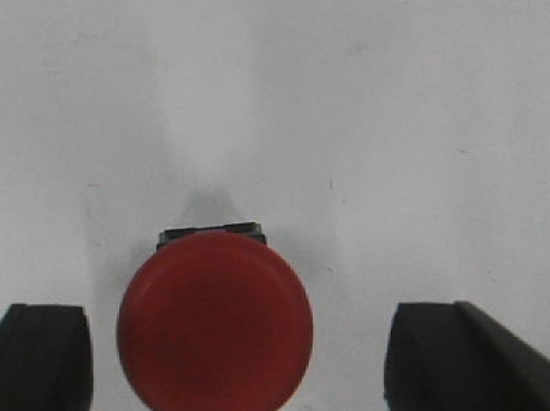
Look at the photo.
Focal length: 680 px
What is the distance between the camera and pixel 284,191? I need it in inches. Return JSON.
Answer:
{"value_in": 8}
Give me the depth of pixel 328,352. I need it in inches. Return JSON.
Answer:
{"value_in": 9}
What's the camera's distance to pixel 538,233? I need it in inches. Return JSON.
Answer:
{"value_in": 9}
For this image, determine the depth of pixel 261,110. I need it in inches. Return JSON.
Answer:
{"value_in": 8}
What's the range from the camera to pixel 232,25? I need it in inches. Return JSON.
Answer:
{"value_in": 8}
